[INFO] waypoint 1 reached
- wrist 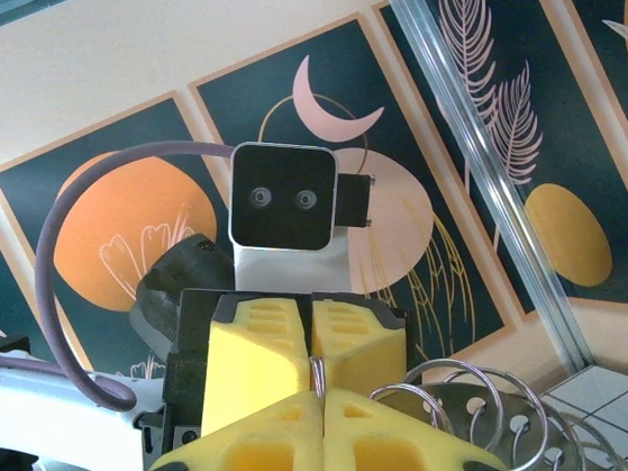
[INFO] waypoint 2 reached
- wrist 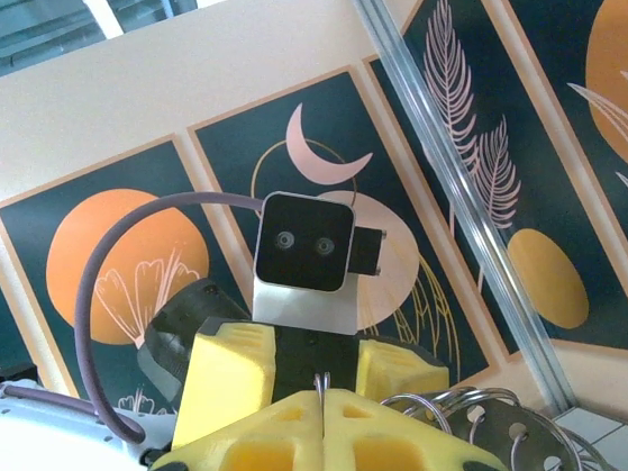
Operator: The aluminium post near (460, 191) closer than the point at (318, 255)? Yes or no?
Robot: no
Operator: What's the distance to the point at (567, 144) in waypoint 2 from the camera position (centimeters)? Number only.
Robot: 56.9
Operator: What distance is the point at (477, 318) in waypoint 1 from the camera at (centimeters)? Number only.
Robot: 78.7
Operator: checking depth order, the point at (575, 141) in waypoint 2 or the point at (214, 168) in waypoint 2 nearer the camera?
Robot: point at (575, 141) in waypoint 2
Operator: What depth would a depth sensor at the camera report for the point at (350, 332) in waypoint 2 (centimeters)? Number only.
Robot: 20.0
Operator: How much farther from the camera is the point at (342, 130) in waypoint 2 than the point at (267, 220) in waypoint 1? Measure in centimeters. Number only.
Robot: 64.6
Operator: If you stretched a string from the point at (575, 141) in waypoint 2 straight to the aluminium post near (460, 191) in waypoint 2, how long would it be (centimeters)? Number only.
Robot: 27.0
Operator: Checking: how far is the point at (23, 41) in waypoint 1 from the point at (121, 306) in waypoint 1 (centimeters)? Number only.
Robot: 44.8
